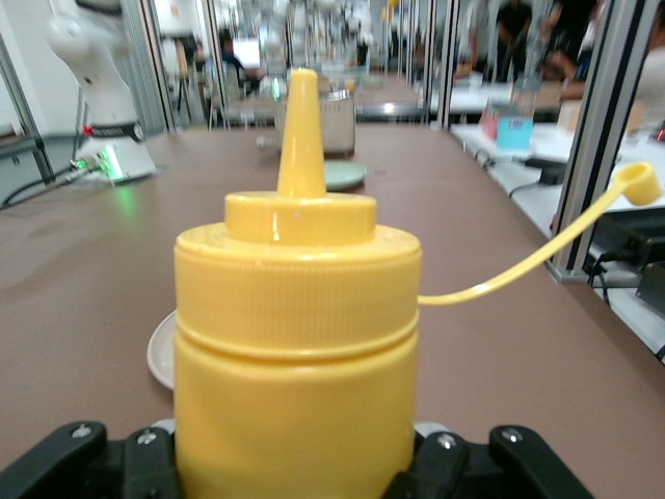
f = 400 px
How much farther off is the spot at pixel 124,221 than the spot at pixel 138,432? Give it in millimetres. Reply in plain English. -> The gap is 721 mm.
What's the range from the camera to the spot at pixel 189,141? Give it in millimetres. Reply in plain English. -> It's 1530 mm away.
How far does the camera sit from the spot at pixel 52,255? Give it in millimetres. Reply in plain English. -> Close to 702 mm.
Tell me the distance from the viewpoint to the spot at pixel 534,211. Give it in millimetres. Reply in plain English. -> Looks like 818 mm.
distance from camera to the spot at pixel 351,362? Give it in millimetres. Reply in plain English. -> Estimated at 82 mm.
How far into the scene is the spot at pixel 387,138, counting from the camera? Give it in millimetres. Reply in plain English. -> It's roughly 1476 mm from the lens.
